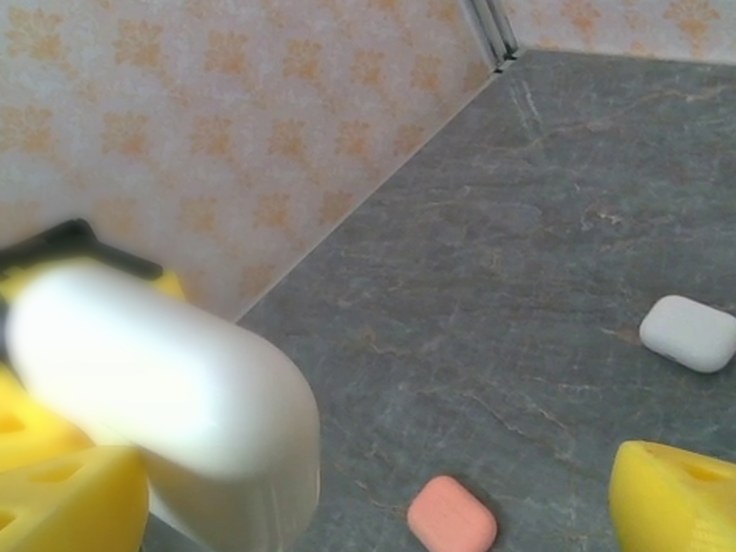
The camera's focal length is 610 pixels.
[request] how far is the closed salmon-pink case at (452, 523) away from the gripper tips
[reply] Approx. 13.1 inches
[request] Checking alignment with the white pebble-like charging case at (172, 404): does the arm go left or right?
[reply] Left
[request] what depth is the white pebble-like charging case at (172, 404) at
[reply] Approx. 3.3 inches
